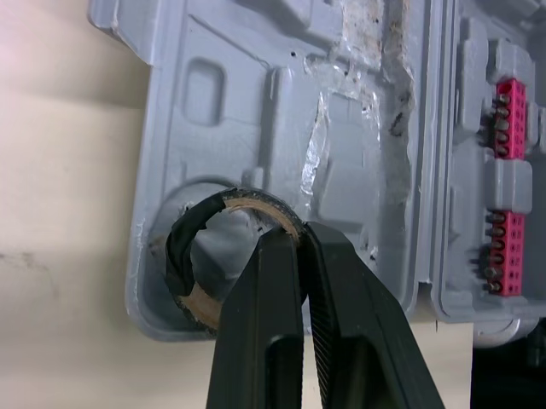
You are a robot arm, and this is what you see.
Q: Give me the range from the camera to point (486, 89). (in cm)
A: 17 cm
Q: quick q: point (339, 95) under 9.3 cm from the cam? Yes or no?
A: no
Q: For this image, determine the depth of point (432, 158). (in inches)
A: 6 in
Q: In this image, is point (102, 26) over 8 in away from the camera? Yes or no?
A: no
